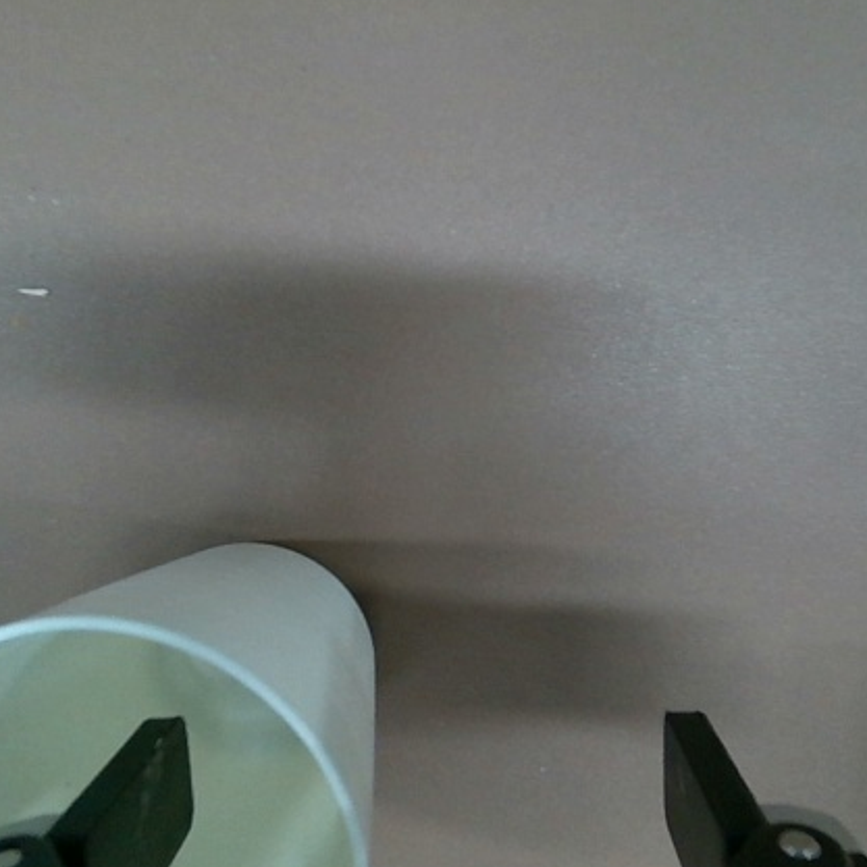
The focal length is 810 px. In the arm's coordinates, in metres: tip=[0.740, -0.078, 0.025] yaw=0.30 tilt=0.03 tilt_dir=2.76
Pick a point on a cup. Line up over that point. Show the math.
Cup: at (279, 628)
Spot straight below the gripper: (434, 677)
Error right in the image ≈ -0.020 m
Error up in the image ≈ 0.032 m
Image right, in the arm's axes = (cos(yaw), sin(yaw)) = (cos(0.30), sin(0.30)) = (0.955, 0.296)
Image up, in the arm's axes = (-sin(yaw), cos(yaw)) = (-0.296, 0.955)
Move = error right × image right + error up × image up = -0.020 × (0.955, 0.296) + 0.032 × (-0.296, 0.955) = (-0.029, 0.025) m
New position = tip + move = (0.740, -0.078) + (-0.029, 0.025) = (0.711, -0.053) m
Distance to move = √((-0.029)² + 0.025²) = 0.038 m
Lined up before moving (within 0.02 m)? 0.038 ≥ 0.02, so no
